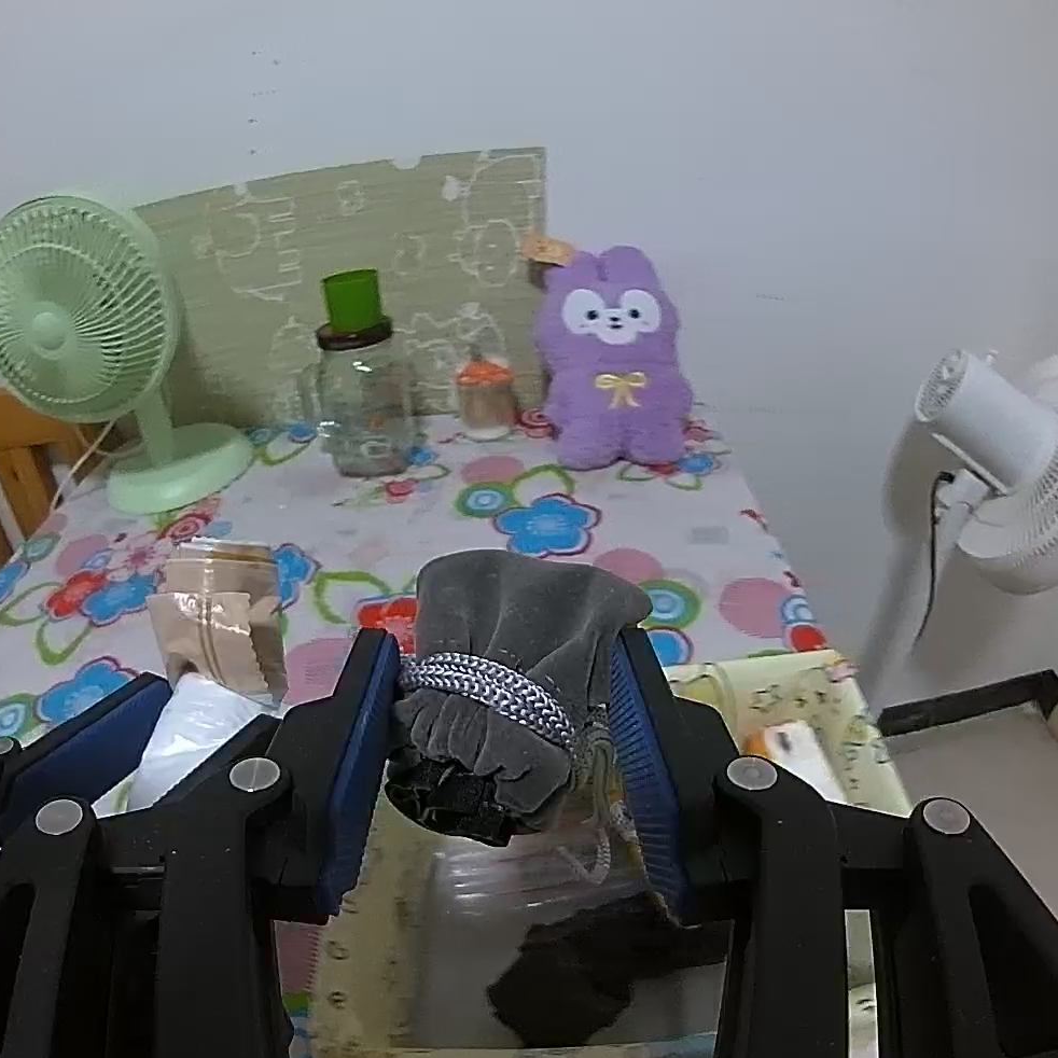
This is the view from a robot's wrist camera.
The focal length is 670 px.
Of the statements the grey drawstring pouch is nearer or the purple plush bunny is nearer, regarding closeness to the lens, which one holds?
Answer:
The grey drawstring pouch is nearer
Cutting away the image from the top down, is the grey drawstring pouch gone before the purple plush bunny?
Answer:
No
